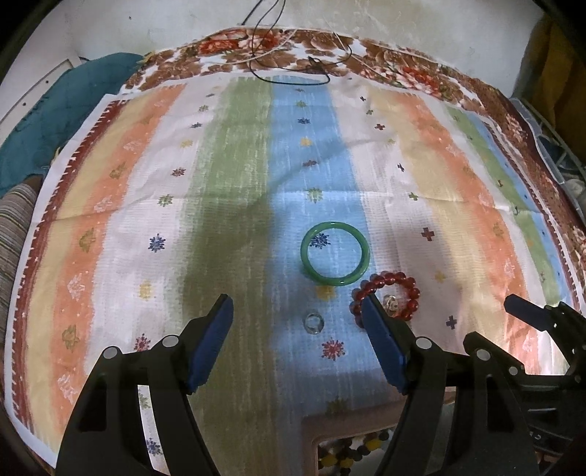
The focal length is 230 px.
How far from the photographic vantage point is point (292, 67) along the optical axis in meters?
0.48

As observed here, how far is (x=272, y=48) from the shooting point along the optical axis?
51.6 centimetres

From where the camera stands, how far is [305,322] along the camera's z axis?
0.20 metres

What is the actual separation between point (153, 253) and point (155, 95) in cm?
46.6

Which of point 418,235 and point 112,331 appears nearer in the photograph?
point 112,331

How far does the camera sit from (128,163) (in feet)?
0.93

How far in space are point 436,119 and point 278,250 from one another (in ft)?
1.73

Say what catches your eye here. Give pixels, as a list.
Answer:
- green bangle (334, 253)

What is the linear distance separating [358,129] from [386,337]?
14.47 inches

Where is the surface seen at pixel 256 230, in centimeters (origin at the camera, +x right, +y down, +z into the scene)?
(-4.4, -1.2, 24.6)

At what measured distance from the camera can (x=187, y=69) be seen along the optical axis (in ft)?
1.49

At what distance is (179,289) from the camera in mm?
203

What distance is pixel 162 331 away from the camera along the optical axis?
0.588 ft

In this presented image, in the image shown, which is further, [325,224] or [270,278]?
[325,224]

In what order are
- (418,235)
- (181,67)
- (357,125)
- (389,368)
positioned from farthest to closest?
(181,67) → (357,125) → (418,235) → (389,368)

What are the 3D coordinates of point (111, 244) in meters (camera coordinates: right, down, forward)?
(-0.235, 0.003, 0.215)

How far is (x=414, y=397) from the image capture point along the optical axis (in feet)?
0.16

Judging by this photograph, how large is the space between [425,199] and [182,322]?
34.2cm
